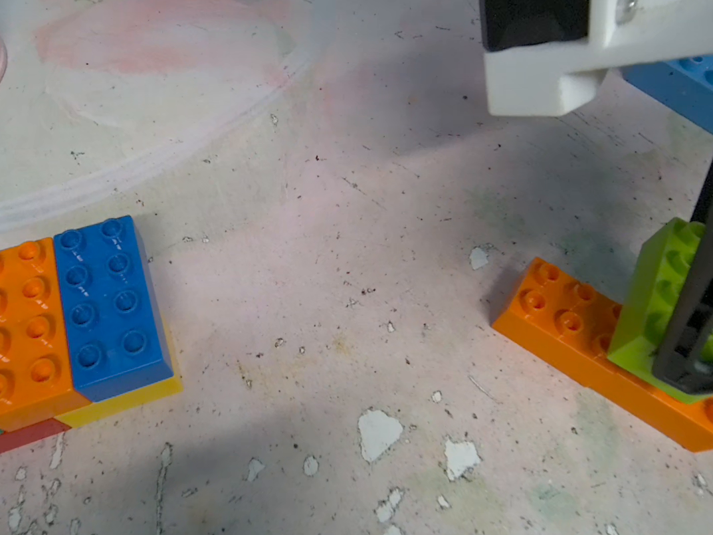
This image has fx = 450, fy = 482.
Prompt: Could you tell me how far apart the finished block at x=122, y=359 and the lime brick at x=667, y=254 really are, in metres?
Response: approx. 0.205 metres

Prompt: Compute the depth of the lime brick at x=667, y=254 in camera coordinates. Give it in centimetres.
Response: approx. 16.8 centimetres

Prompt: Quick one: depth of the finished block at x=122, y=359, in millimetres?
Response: approx. 162 millimetres

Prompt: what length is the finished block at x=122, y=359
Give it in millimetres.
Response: approx. 65 millimetres

